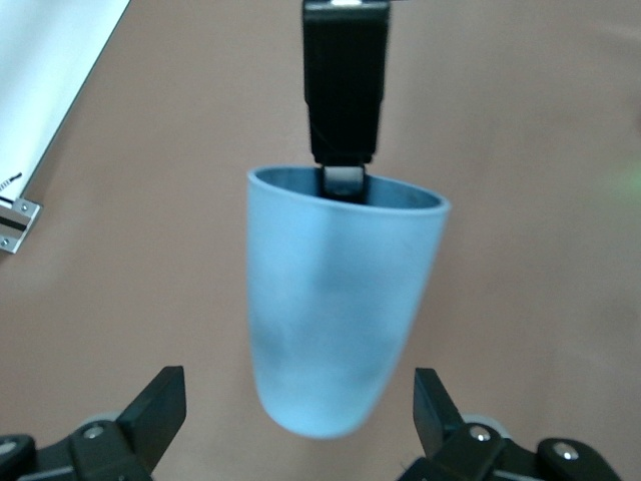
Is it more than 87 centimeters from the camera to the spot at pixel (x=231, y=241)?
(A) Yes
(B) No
(B) No
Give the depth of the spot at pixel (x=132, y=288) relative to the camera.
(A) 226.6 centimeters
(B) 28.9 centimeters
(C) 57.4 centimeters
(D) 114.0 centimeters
(C) 57.4 centimeters
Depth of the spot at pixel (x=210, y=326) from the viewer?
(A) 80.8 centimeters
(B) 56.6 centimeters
(B) 56.6 centimeters
